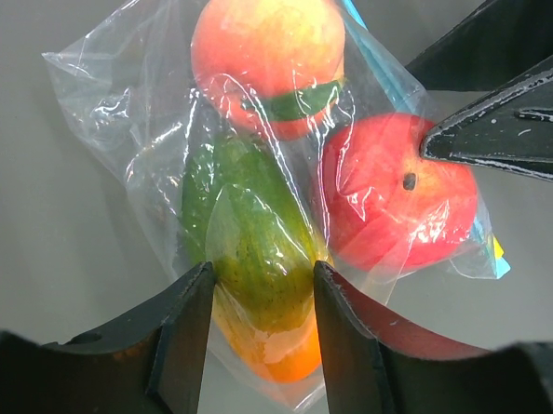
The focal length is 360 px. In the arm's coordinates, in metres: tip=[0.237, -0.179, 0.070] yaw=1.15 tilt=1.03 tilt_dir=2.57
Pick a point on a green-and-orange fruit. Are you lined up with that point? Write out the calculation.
Green-and-orange fruit: at (255, 252)
Going straight down, the gripper lands at: (262, 270)
Offset right in the image ~ -0.003 m
Offset up in the image ~ 0.007 m
Image right, in the arm's axes = (cos(yaw), sin(yaw)) = (cos(1.15), sin(1.15)) = (0.408, 0.913)
Image up, in the arm's axes = (-sin(yaw), cos(yaw)) = (-0.913, 0.408)
Move = offset right * image right + offset up * image up = -0.003 * (0.408, 0.913) + 0.007 * (-0.913, 0.408) = (-0.008, 0.000) m
Goal = tip + move = (0.237, -0.179) + (-0.008, 0.000) = (0.229, -0.179) m
Distance to move = sqrt((-0.008)**2 + 0.000**2) = 0.008 m
Lined up (within 0.02 m)? 0.008 < 0.02, so yes
